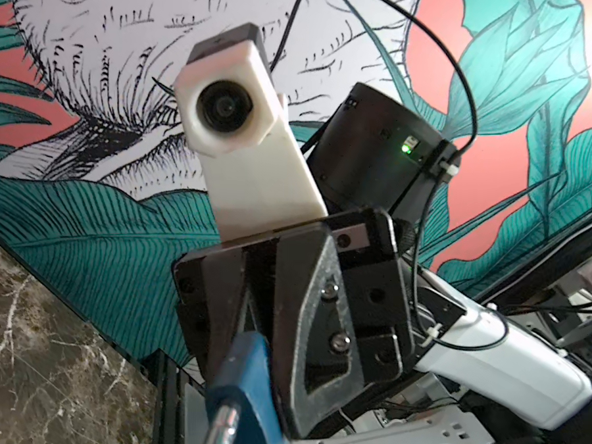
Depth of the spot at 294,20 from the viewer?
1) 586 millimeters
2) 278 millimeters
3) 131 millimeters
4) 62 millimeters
1

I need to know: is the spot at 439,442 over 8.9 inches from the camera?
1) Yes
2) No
1

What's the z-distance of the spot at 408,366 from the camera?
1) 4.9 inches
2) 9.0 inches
2

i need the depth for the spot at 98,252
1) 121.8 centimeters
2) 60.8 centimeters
2

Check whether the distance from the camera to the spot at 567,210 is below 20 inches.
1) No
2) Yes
1

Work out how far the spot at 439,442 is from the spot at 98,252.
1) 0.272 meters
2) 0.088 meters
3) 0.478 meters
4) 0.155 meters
3

